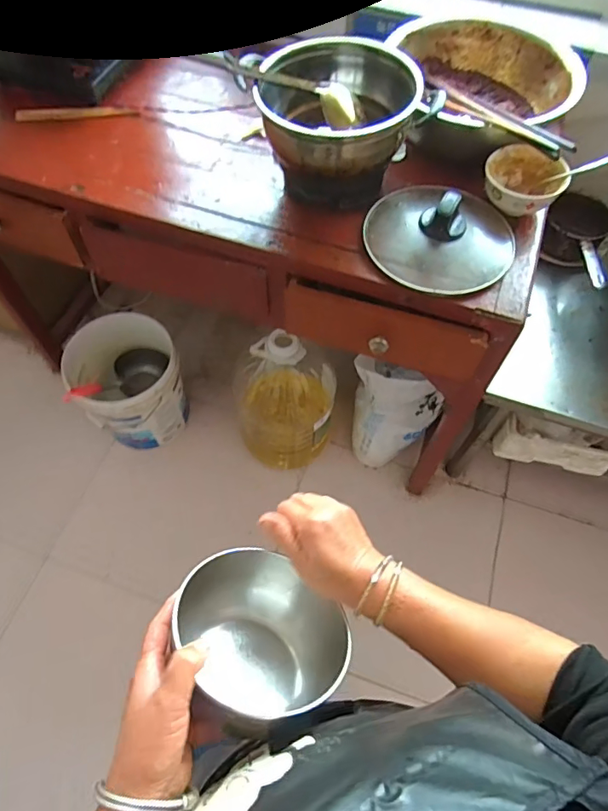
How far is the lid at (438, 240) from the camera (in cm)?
77.1
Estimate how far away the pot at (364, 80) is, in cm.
74.6
